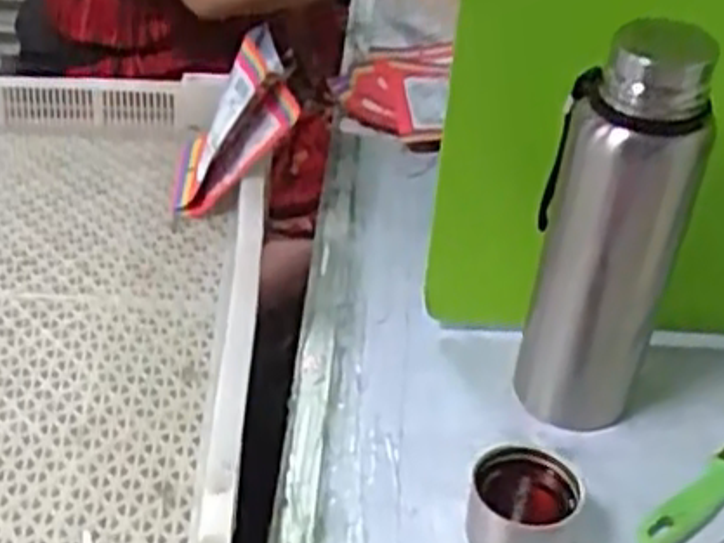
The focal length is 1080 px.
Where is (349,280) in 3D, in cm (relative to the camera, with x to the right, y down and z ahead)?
(-0.9, 0.6, 80.1)

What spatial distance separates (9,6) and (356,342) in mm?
768

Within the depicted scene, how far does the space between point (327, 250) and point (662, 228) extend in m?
0.270

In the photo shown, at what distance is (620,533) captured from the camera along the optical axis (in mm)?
653

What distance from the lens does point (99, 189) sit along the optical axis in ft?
2.738

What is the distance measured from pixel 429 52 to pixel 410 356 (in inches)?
14.63

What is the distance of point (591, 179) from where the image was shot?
2.076 ft

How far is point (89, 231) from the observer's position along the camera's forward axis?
80.1cm

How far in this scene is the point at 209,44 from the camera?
1.045 m

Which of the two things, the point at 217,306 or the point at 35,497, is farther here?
the point at 217,306

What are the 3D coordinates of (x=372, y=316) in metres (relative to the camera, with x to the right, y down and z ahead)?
(0.007, 0.032, 0.778)

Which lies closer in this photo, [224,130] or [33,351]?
[33,351]

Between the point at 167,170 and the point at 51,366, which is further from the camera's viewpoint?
the point at 167,170

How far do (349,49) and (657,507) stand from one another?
553 millimetres

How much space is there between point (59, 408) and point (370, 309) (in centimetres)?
23.5

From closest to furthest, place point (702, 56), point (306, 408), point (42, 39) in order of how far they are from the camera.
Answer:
point (702, 56), point (306, 408), point (42, 39)

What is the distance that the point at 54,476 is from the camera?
63.0cm

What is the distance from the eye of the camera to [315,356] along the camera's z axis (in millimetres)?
753

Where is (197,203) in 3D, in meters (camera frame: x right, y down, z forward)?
(-0.127, -0.052, 0.824)

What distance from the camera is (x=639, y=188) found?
0.616m

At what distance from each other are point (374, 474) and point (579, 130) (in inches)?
9.52

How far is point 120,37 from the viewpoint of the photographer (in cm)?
107.5

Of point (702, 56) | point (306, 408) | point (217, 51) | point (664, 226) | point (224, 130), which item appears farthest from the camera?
point (217, 51)
